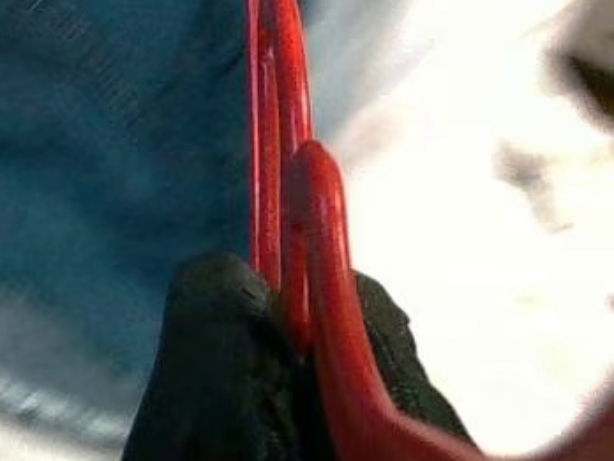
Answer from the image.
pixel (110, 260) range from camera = 27.4 cm.
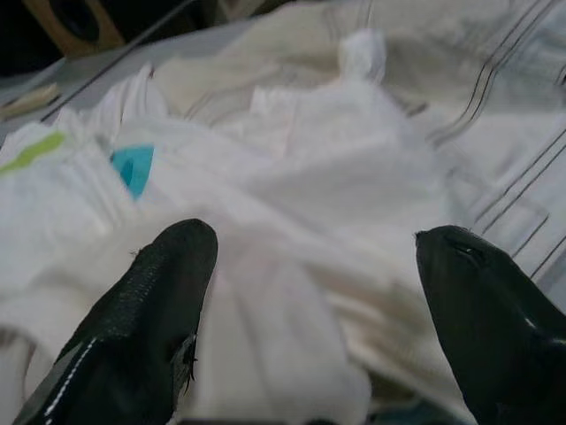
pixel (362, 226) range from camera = 14.7 cm.
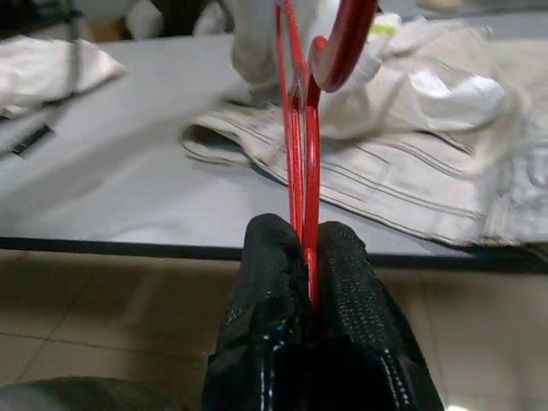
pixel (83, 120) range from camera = 47.9 cm.
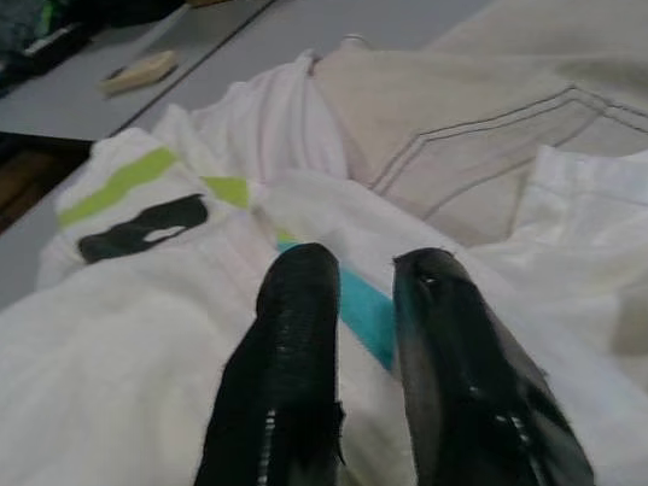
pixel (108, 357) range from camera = 14.9 cm.
